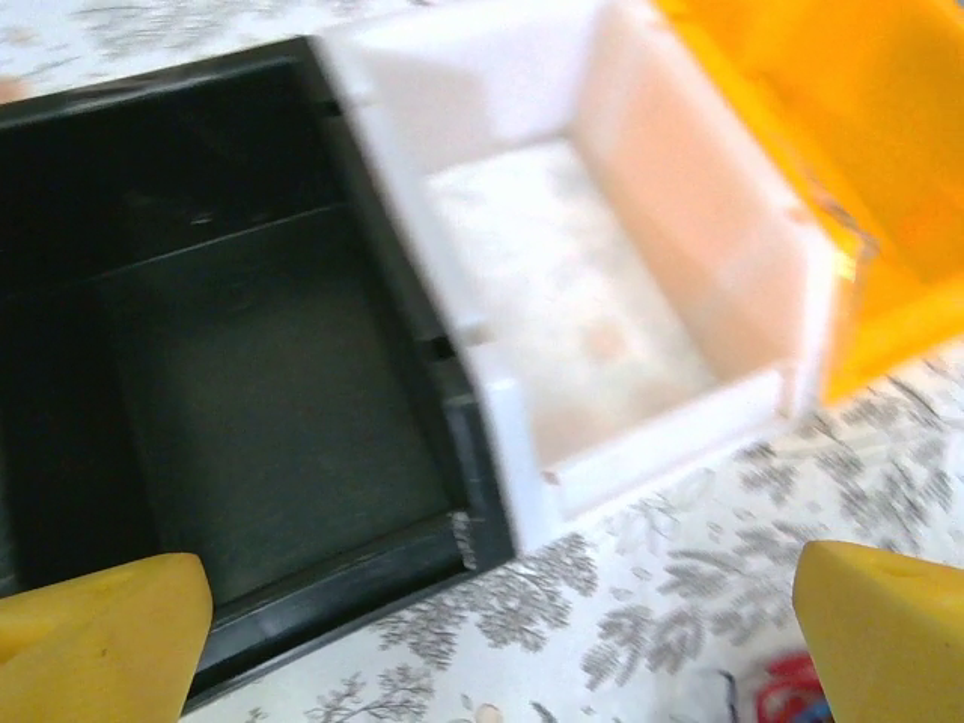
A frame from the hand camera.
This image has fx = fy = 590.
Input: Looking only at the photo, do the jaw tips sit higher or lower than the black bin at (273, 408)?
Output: Lower.
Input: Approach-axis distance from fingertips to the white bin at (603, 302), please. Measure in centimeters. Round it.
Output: 17
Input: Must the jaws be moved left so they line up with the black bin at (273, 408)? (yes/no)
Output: Yes.
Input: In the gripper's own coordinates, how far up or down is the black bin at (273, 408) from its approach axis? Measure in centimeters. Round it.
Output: down by 4
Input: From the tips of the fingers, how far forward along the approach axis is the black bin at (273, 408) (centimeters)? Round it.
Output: 12
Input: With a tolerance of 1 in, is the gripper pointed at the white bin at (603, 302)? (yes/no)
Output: No.
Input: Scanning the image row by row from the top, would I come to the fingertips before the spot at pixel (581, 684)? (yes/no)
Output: Yes.
